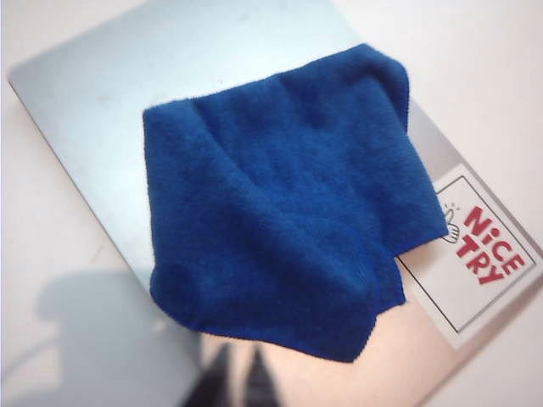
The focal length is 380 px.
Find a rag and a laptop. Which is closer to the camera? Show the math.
Rag: pixel (280, 220), depth: about 19.5 cm
Laptop: pixel (127, 84), depth: about 26.7 cm
Comparison: 19.5 < 26.7
Closer to the camera: rag
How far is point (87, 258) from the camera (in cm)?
25.2
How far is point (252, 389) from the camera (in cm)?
22.5
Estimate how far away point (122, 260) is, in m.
0.25
